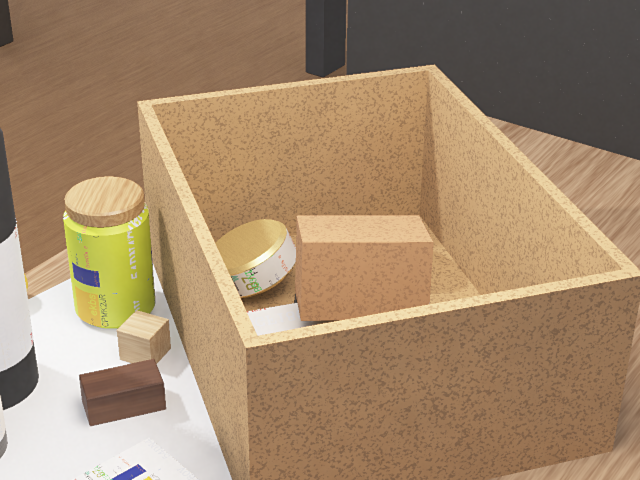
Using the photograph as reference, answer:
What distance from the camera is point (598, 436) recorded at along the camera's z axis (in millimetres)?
935

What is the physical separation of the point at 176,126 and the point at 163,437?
1.022 feet

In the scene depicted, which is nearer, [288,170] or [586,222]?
[586,222]

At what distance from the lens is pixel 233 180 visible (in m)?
1.167

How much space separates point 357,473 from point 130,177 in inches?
81.08

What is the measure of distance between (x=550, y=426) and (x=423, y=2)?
70.1 centimetres

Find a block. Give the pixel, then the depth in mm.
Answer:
(143, 338), 1019 mm

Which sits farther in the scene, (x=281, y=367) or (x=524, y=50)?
(x=524, y=50)

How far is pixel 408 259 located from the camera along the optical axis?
959 mm

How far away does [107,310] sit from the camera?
106.7cm

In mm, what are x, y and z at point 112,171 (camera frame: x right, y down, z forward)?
(-505, -167, 2873)

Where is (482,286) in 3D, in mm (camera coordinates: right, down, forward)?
(155, 44, 1124)

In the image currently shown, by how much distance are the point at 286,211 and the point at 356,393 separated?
0.402 meters

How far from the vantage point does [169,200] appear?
100.6 cm

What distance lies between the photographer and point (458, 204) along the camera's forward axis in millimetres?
1150

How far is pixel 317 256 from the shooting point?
3.122 feet

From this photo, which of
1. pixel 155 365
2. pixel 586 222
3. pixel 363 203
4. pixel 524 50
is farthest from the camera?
pixel 524 50

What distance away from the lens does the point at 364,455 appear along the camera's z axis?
0.865 meters

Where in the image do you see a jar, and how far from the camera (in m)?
(109, 250), 1.034 m
